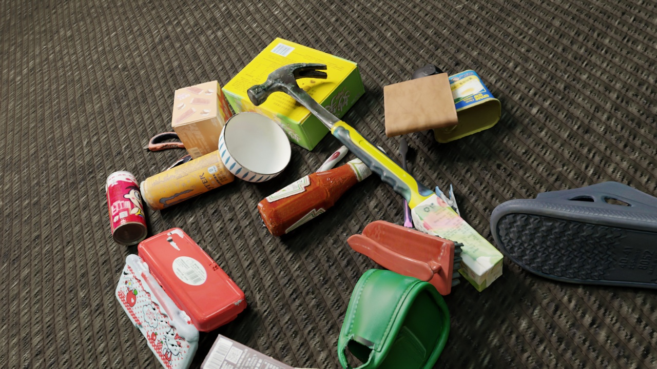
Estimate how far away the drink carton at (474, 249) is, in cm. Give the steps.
Edges: (420, 202), (496, 279)
Real size across the line of sight ≈ 13.5 cm
Apparent size = sqrt((496 - 420)^2 + (279 - 202)^2) = 108 px
Focal length ≈ 470 px
Distance from the camera = focal length * real size / apparent size = 470 * 13.5 / 108 = 58.8 cm
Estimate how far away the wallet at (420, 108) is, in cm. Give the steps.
Edges: (384, 111), (453, 98)
Real size across the line of sight ≈ 10.3 cm
Apparent size = sqrt((453 - 384)^2 + (111 - 98)^2) = 70 px
Distance from the camera = focal length * real size / apparent size = 470 * 10.3 / 70 = 69.2 cm
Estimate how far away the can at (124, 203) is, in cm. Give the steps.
Edges: (119, 171), (131, 245)
Real size across the line of sight ≈ 12.7 cm
Apparent size = sqrt((131 - 119)^2 + (245 - 171)^2) = 75 px
Distance from the camera = focal length * real size / apparent size = 470 * 12.7 / 75 = 79.6 cm
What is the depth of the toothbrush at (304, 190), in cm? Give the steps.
Edges: (264, 224), (359, 161)
Real size across the line of sight ≈ 17.9 cm
Apparent size = sqrt((359 - 264)^2 + (224 - 161)^2) = 114 px
Distance from the camera = focal length * real size / apparent size = 470 * 17.9 / 114 = 73.8 cm
